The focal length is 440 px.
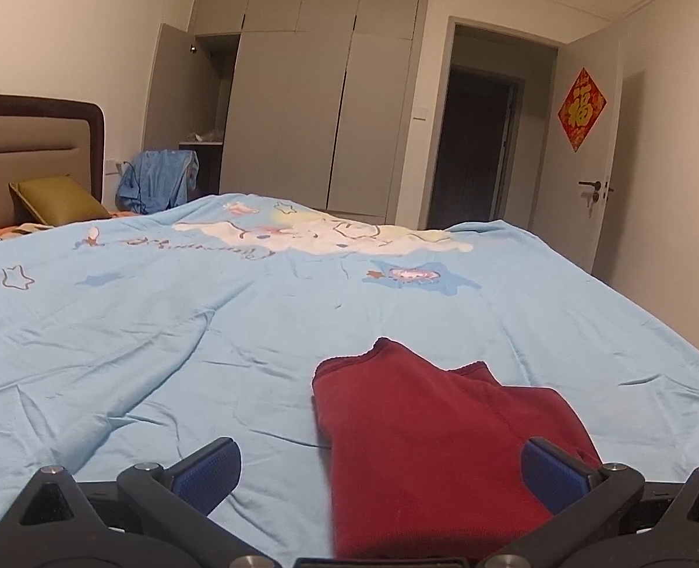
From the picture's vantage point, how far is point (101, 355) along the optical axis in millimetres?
442

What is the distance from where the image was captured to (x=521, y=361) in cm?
57.6

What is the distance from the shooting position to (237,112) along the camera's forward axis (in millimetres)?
2999

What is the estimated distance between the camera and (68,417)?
0.310 m

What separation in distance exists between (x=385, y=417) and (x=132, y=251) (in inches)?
34.43

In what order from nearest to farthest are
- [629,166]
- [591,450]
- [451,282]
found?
[591,450], [451,282], [629,166]

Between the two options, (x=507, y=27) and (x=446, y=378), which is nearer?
(x=446, y=378)

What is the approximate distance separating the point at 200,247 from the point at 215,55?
296.8cm

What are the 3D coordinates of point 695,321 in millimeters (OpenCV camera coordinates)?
(1608, 124, 1559)

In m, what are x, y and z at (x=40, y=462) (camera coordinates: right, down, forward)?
(-0.239, 0.124, 0.248)

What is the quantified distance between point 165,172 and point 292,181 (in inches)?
35.79

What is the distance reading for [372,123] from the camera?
2912 mm

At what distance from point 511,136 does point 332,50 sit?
211.6 centimetres

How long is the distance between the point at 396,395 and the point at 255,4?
3.397 meters

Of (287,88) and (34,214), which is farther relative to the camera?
(287,88)

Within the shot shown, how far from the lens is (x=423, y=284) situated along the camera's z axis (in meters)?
0.933

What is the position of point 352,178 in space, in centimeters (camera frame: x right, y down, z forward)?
(1.6, -74.5, 301.9)

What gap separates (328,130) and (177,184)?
3.608ft

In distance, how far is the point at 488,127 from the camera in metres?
4.220

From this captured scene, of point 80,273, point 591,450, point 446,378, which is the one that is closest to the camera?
point 591,450

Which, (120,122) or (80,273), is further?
(120,122)

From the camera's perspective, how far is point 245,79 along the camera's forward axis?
2.935m

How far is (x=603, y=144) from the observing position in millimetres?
2038
